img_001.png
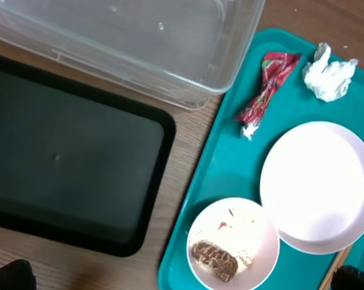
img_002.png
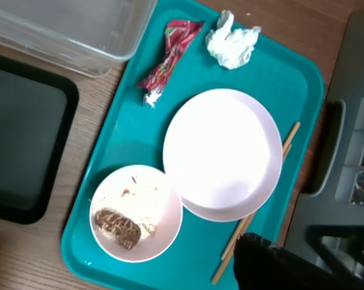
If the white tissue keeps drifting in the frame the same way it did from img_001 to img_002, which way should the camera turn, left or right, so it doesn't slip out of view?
left

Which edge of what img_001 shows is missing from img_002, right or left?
left

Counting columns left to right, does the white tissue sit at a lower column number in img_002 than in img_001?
yes

